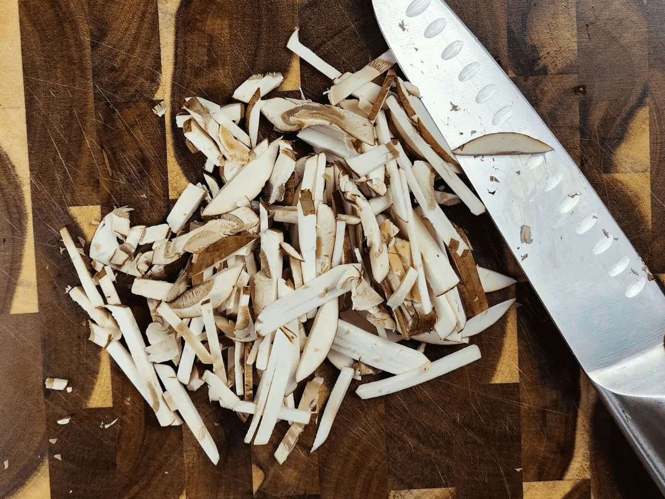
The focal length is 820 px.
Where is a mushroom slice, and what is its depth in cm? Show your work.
Location: (419, 373)
Opposite edges: (358, 395), (478, 352)
Size in the image = √((478 - 358)² + (395 - 352)²) = 127 px
Actual size ≈ 4.5 cm
Distance from the camera = focal length × actual size / size in the image = 820 × 4.5 / 127 = 29.1 cm
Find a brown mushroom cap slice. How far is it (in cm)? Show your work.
Location: (502, 145)
Opposite edges: (454, 147), (552, 147)
Size in the image = 552 - 454 = 98 px
Actual size ≈ 3.3 cm
Distance from the camera = focal length × actual size / size in the image = 820 × 3.3 / 98 = 27.6 cm
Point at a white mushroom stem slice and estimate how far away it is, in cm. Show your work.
Location: (276, 384)
Opposite edges: (263, 443), (287, 329)
Size in the image = √((287 - 263)² + (443 - 329)²) = 116 px
Actual size ≈ 4.0 cm
Distance from the camera = focal length × actual size / size in the image = 820 × 4.0 / 116 = 28.3 cm
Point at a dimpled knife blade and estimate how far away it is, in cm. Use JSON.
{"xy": [521, 184], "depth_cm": 28.2}
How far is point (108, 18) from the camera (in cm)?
29.9
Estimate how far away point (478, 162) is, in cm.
28.3
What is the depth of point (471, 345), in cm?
29.3
